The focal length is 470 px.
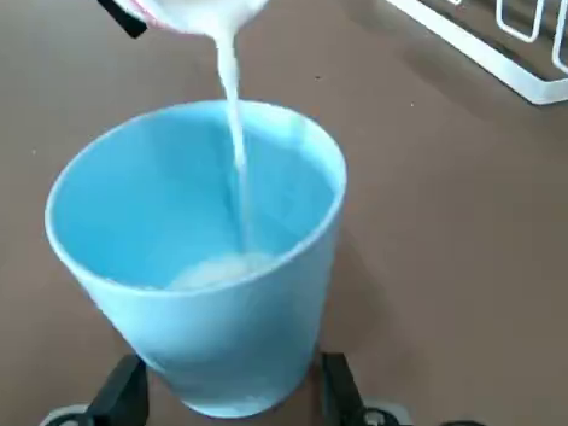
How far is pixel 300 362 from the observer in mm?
150

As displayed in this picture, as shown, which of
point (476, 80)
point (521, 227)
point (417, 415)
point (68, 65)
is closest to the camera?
point (417, 415)

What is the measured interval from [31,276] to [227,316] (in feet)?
0.492

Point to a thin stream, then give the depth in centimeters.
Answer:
[238,140], 13.9 centimeters

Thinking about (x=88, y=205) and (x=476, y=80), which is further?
(x=476, y=80)

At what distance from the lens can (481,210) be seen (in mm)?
223

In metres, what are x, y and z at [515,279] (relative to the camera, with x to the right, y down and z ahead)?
(0.094, 0.027, 0.193)

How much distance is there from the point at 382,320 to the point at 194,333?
0.099 meters

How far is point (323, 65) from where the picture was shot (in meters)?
0.342

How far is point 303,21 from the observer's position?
0.410m

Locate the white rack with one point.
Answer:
[533, 28]

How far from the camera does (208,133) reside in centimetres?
14.2

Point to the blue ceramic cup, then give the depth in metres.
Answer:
(199, 257), 0.173 metres

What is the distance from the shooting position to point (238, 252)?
17.6 centimetres

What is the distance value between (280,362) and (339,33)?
318 millimetres

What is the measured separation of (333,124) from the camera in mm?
285

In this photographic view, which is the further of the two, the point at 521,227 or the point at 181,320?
the point at 521,227

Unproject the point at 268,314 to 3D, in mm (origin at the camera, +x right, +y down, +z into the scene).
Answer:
(-4, 23, 107)

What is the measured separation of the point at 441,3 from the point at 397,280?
0.312 m

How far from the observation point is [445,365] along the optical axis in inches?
6.61
